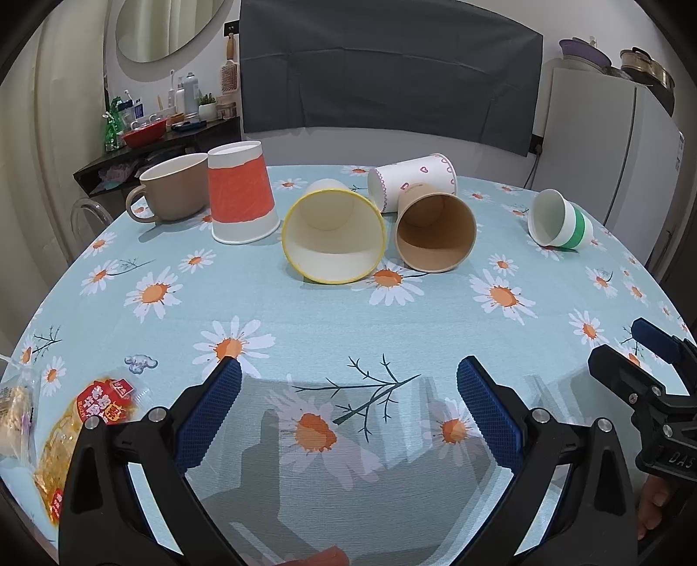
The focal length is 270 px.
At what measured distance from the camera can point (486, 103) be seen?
749 millimetres

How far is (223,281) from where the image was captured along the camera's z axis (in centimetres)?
20.6

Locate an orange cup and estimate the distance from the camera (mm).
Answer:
[242, 198], 227 mm

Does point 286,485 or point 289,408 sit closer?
point 286,485

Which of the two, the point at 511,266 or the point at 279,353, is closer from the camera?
the point at 279,353

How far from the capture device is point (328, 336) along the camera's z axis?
170mm

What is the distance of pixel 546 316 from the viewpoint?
189 mm

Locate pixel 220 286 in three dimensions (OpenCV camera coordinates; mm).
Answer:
(-103, 2, 201)

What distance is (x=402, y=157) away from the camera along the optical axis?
3.032ft

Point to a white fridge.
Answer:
[610,144]

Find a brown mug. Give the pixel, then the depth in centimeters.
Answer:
[172,187], 24.8 centimeters

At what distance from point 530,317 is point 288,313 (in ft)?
0.642

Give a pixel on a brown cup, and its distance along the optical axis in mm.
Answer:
[436,233], 262 mm

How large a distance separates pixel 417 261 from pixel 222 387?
19.2cm

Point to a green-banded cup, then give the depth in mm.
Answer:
(560, 220), 257 mm

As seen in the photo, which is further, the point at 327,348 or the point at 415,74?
the point at 415,74

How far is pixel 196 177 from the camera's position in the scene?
0.265 m

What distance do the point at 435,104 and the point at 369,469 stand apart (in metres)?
1.040

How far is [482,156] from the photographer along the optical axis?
90.3 centimetres

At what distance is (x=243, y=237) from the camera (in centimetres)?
24.7

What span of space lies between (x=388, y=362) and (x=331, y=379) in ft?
0.119

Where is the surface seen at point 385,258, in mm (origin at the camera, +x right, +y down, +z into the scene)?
(34, -23, 239)

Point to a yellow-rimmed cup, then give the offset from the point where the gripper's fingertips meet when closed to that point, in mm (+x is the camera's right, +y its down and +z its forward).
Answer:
(333,237), offset (-10, -70, 74)
